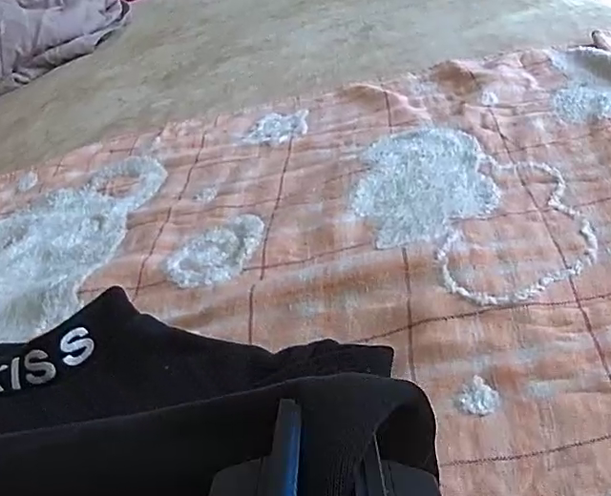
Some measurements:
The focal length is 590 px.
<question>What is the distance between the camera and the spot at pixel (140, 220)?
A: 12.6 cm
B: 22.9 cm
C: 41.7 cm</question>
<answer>C: 41.7 cm</answer>
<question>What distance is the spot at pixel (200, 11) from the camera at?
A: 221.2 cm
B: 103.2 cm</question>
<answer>B: 103.2 cm</answer>
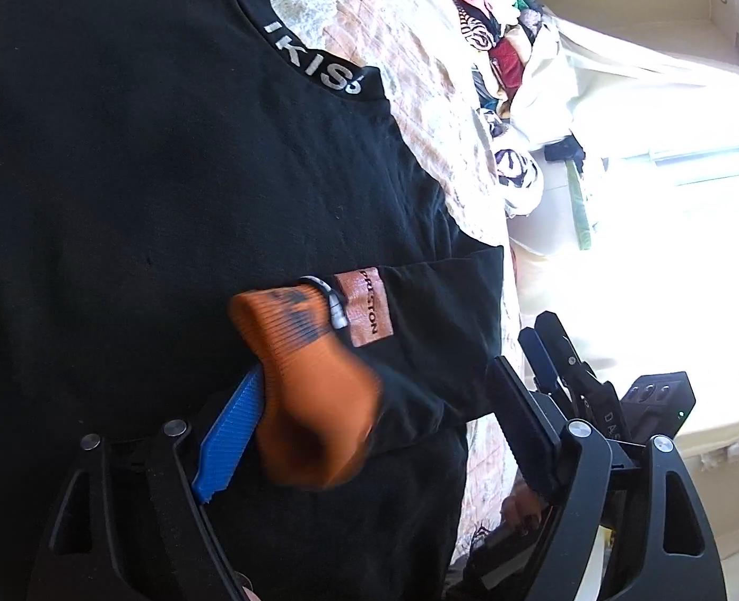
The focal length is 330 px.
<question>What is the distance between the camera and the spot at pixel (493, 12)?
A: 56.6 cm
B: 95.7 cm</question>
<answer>B: 95.7 cm</answer>
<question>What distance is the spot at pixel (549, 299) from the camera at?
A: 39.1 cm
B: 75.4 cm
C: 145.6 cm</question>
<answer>C: 145.6 cm</answer>
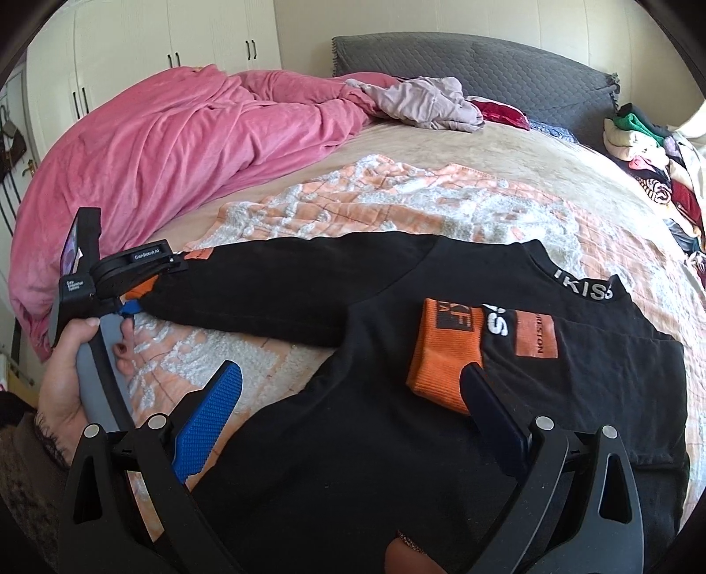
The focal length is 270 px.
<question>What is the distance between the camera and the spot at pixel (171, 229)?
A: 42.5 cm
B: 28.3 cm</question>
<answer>A: 42.5 cm</answer>
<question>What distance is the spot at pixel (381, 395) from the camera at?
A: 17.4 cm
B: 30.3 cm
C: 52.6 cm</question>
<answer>A: 17.4 cm</answer>
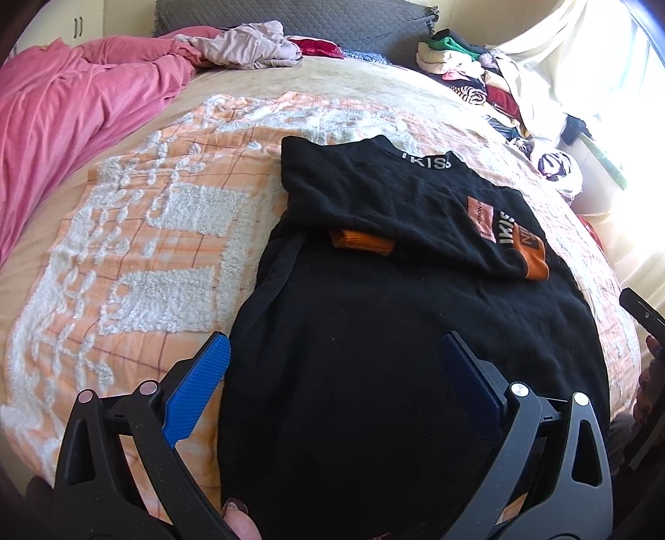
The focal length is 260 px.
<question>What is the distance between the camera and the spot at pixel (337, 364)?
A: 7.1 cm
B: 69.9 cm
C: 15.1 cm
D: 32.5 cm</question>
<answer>C: 15.1 cm</answer>
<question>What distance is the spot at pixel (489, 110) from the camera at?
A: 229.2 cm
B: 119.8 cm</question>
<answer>B: 119.8 cm</answer>
